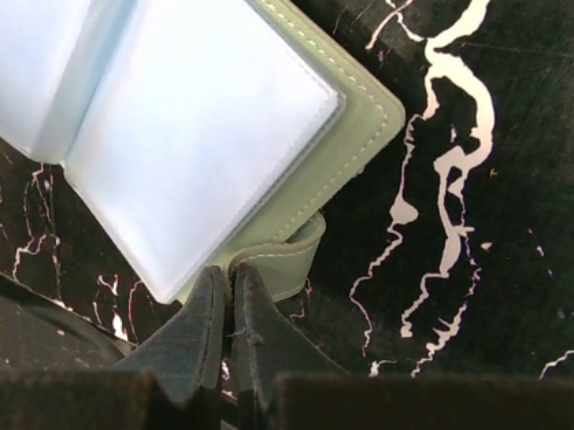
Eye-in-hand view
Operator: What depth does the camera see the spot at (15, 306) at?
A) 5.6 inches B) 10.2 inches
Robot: B)
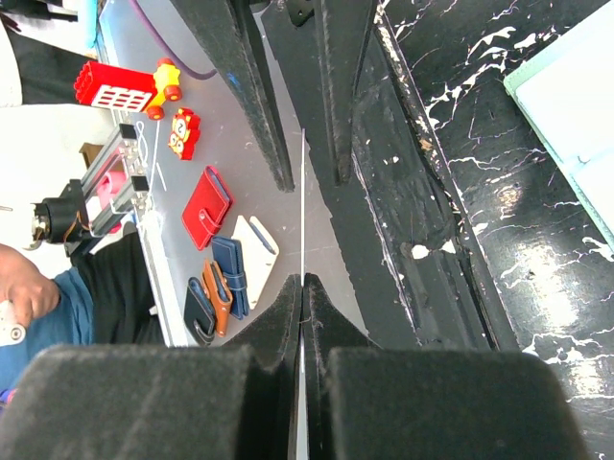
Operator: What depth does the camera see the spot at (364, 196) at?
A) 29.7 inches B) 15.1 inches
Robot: B)
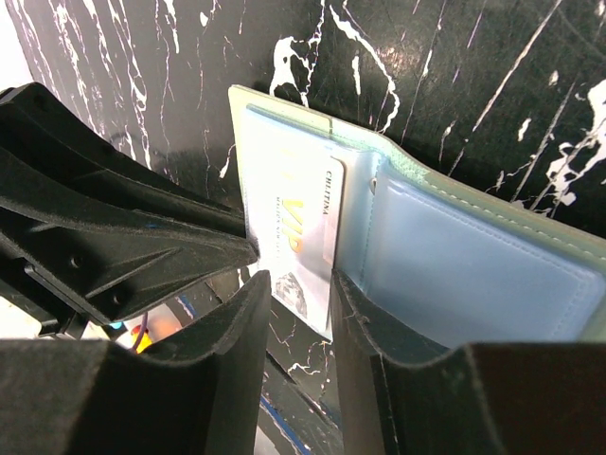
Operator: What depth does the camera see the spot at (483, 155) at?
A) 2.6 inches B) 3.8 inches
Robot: B)
